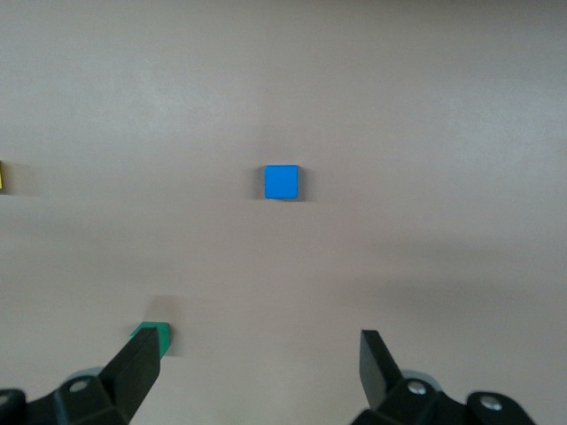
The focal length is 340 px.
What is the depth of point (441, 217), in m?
0.56
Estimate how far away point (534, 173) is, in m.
0.54
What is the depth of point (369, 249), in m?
0.58
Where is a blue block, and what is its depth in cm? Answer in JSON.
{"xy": [280, 177], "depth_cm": 51.6}
